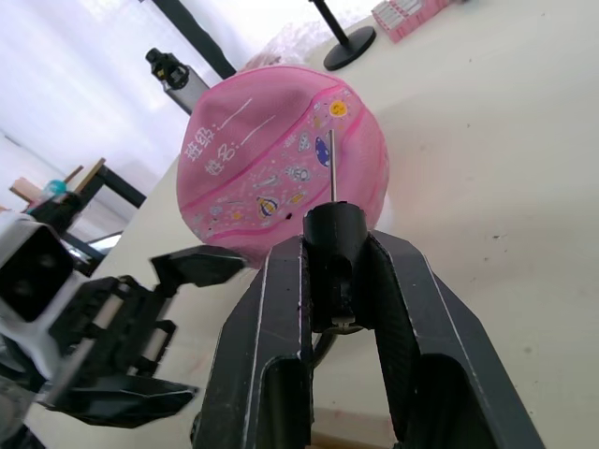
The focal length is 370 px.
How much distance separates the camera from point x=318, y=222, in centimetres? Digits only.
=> 9.2
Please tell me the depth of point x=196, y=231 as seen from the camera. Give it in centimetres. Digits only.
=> 31.4
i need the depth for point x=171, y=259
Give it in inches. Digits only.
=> 9.3
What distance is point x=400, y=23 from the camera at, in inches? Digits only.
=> 20.4
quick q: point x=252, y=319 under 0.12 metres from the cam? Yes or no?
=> yes
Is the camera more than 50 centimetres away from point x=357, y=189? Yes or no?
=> no
